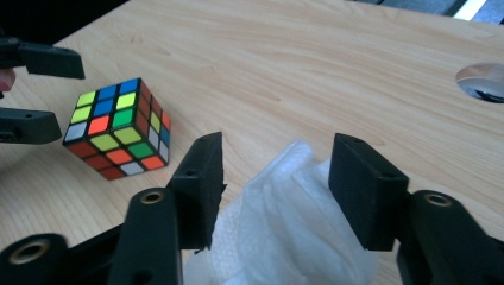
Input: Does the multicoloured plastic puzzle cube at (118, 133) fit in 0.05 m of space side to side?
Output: no
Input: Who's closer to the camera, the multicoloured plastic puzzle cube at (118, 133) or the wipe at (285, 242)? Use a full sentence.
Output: Of the multicoloured plastic puzzle cube at (118, 133) and the wipe at (285, 242), the shallower in depth is the wipe.
